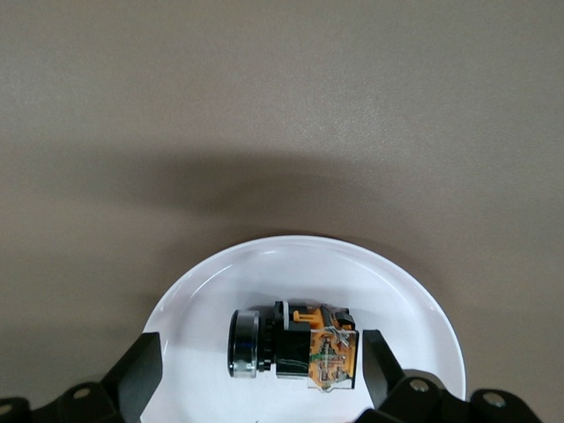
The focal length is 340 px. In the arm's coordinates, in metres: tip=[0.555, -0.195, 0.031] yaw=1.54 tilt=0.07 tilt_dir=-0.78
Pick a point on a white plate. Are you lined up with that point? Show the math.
White plate: pixel (259, 272)
Going straight down, the gripper lands at: (266, 314)
Gap right in the image: about -0.004 m
Gap up in the image: about 0.022 m
Image right, in the arm's axes = (cos(yaw), sin(yaw)) = (cos(1.54), sin(1.54)) = (0.031, 1.000)
Image up, in the arm's axes = (-sin(yaw), cos(yaw)) = (-1.000, 0.031)
Move = gap right * image right + gap up * image up = -0.004 * (0.031, 1.000) + 0.022 * (-1.000, 0.031) = (-0.022, -0.003) m
New position = tip + move = (0.555, -0.195) + (-0.022, -0.003) = (0.533, -0.198) m
Length of the move = sqrt((-0.022)^2 + (-0.003)^2) = 0.022 m
Lined up (within 0.02 m)? 0.022 >= 0.02, so no
